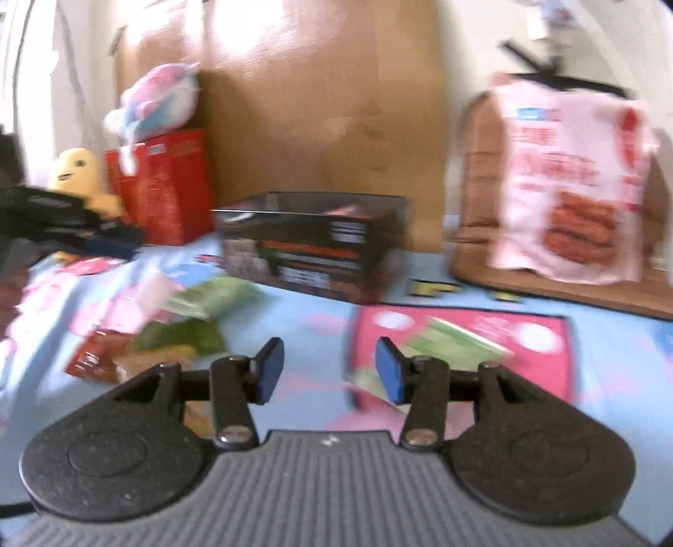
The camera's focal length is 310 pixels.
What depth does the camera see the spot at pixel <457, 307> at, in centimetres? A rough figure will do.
27 centimetres.
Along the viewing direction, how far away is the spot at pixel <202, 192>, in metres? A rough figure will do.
0.53 metres.
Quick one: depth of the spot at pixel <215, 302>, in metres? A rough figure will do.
0.27 metres.
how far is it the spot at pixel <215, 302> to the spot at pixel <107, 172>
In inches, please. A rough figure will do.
18 inches.
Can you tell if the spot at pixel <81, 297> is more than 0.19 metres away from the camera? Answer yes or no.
Yes.
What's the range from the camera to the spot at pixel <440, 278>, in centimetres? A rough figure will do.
34 centimetres.
